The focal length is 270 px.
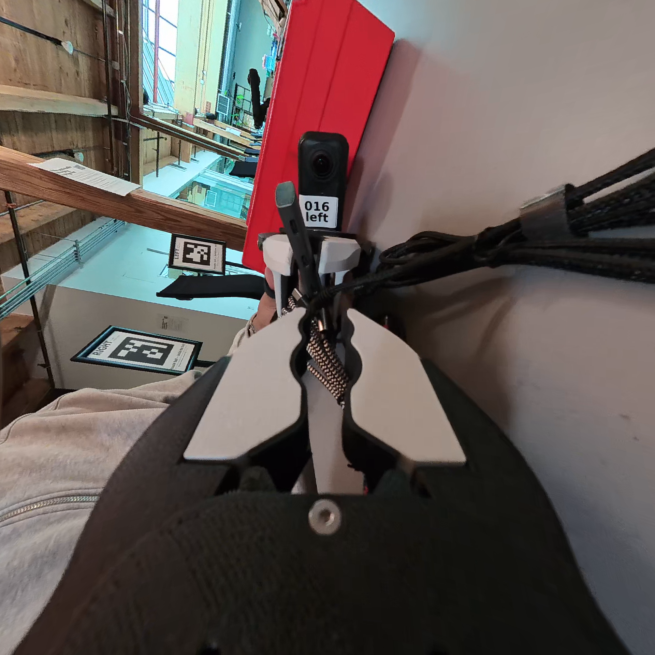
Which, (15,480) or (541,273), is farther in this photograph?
(15,480)

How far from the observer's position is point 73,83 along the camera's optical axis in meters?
3.888

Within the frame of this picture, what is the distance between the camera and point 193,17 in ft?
15.410

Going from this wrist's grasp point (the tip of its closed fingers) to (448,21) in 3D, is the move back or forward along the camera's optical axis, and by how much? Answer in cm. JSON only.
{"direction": "forward", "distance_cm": 5.3}

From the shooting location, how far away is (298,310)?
0.123 meters

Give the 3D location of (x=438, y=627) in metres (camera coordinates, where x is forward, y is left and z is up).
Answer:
(0.039, -0.016, -0.043)

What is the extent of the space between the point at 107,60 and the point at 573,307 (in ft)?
21.581

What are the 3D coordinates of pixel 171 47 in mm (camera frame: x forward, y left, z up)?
(4846, 2752, 4942)

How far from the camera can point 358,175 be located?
1.023ft

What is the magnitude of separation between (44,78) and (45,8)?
70.9 cm

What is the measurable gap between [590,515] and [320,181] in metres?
0.272

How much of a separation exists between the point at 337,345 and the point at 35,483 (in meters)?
0.350

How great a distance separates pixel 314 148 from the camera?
23.8 centimetres

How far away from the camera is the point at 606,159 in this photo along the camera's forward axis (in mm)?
94

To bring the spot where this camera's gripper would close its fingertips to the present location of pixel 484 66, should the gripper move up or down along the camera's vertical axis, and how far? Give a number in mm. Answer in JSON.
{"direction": "up", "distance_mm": 142}

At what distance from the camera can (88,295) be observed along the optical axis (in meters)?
3.677

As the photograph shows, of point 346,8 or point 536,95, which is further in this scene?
point 346,8

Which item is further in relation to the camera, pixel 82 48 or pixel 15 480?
pixel 82 48

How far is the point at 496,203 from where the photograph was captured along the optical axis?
0.436ft

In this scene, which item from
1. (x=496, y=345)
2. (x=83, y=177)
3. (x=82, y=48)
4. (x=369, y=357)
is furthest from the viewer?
(x=82, y=48)

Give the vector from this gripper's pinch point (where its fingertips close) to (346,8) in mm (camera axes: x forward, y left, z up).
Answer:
(106, -18, 285)

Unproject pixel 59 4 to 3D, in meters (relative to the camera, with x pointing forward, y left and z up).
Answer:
(3.410, 3.321, 4.003)

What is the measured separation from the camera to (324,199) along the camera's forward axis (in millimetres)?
264

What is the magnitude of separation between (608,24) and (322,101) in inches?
9.66

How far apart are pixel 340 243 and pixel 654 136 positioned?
0.126m

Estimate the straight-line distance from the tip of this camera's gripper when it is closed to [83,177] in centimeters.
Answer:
213.5

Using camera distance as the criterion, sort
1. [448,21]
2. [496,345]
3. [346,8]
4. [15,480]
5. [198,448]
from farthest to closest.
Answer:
[15,480]
[346,8]
[448,21]
[496,345]
[198,448]
